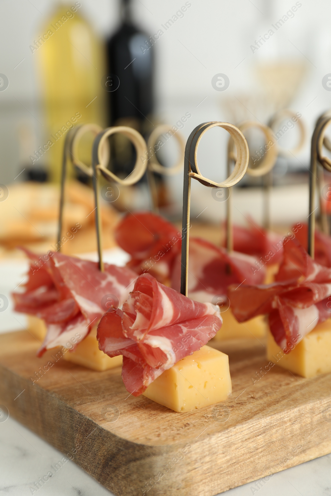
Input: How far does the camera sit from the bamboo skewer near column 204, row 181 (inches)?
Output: 9.5in
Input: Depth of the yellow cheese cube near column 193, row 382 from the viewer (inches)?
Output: 9.8in
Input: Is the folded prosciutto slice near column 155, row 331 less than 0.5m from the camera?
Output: yes
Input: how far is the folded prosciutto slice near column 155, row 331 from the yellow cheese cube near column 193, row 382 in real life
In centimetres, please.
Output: 2.1cm
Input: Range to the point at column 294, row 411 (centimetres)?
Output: 24.8cm
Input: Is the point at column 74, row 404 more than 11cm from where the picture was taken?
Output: yes
